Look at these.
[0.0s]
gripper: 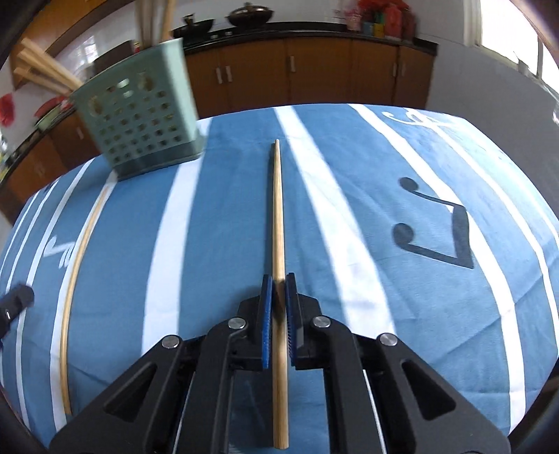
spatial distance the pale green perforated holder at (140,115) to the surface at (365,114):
32.0 centimeters
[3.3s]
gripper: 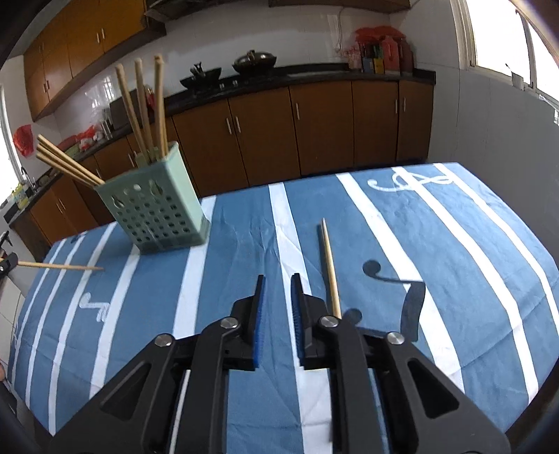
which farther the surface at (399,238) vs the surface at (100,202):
the surface at (100,202)
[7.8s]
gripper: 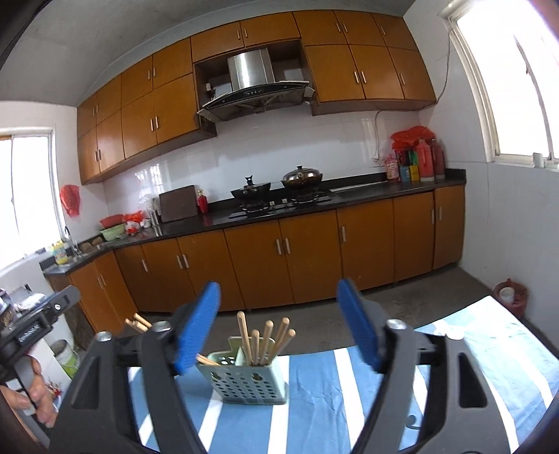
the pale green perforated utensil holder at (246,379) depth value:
28.0 centimeters
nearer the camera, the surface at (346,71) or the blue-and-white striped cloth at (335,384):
the blue-and-white striped cloth at (335,384)
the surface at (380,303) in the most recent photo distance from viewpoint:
139.1 centimeters
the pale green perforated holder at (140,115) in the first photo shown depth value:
17.2 centimeters
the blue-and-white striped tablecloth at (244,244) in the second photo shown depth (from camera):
29.7 centimeters
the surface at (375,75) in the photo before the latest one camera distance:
108.4 centimeters
